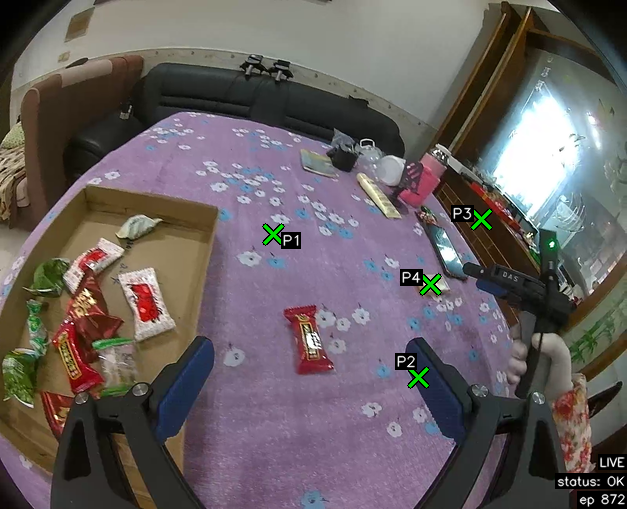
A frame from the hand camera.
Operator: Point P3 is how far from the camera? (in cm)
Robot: About 95.2 cm
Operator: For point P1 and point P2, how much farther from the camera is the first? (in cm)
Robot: About 22.2 cm
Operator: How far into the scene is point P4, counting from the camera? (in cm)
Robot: About 36.1 cm
